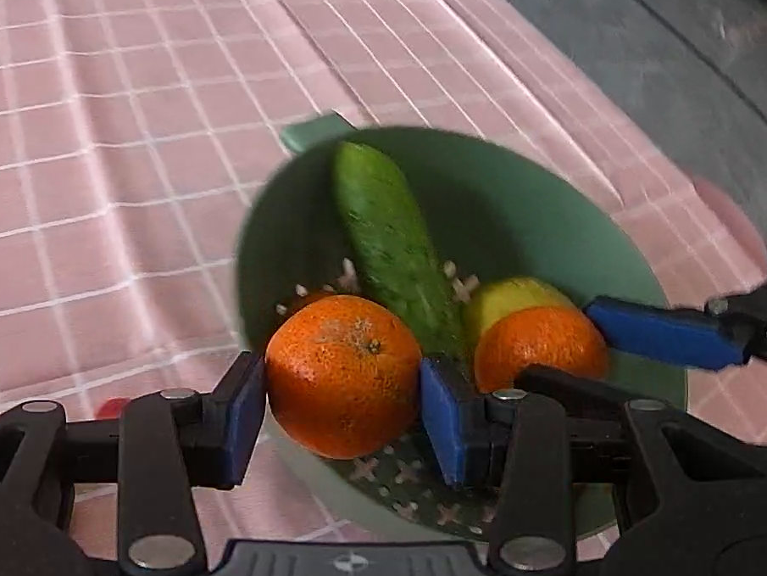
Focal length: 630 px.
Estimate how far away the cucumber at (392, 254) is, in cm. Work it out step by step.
Real size ≈ 3.3 cm
Opposite edges: (357, 269), (431, 239)
Size in the image = √((431 − 357)² + (269 − 239)²) = 80 px
Depth = focal length × real size ÷ size in the image = 630 × 3.3 ÷ 80 = 26.0 cm
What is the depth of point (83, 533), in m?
0.20
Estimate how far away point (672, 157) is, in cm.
133.1
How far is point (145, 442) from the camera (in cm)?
8.3
